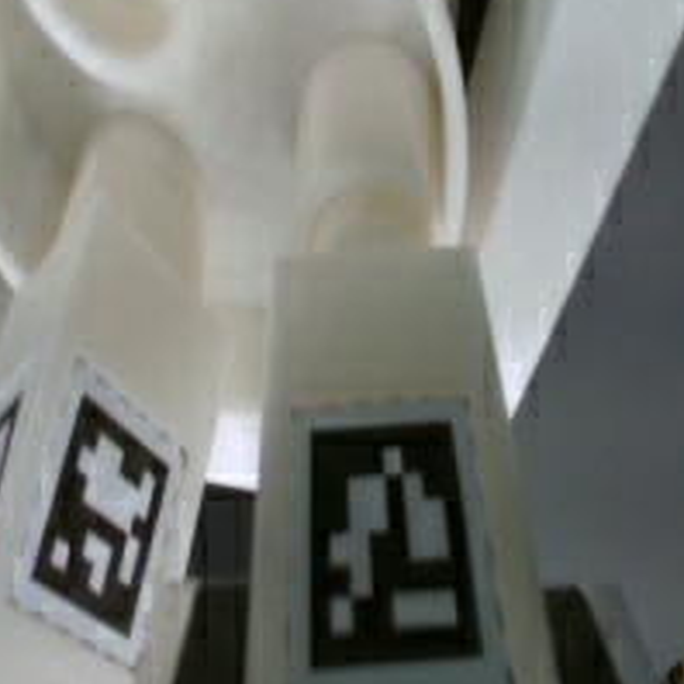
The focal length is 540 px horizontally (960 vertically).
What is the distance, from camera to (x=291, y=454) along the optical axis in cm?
7.1

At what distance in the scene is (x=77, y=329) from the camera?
10.2cm

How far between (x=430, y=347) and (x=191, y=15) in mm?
50

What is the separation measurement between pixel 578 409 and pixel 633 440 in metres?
0.025

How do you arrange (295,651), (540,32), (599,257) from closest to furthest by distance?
1. (295,651)
2. (540,32)
3. (599,257)

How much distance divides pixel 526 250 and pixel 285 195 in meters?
0.058

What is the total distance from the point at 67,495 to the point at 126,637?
0.020 meters

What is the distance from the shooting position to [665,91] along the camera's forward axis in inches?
4.98

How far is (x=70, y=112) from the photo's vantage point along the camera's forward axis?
0.125 m

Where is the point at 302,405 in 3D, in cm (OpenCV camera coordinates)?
(-0.5, 0.5, 7.4)

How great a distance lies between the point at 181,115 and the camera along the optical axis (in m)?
0.124

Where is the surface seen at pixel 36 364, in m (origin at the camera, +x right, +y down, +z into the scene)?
(-0.057, 0.002, 0.102)

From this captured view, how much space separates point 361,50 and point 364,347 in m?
0.048

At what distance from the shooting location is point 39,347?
0.104 meters

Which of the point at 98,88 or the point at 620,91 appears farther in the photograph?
the point at 98,88

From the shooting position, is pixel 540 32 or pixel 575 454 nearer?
pixel 540 32

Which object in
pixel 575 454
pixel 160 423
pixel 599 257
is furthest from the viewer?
pixel 575 454

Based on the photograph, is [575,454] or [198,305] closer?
[198,305]

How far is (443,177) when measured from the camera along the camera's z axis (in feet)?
0.355

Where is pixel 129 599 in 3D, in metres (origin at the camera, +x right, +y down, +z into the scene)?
(-0.041, 0.028, 0.107)

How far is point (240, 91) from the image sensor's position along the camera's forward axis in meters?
0.120

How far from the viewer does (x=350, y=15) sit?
0.360 ft
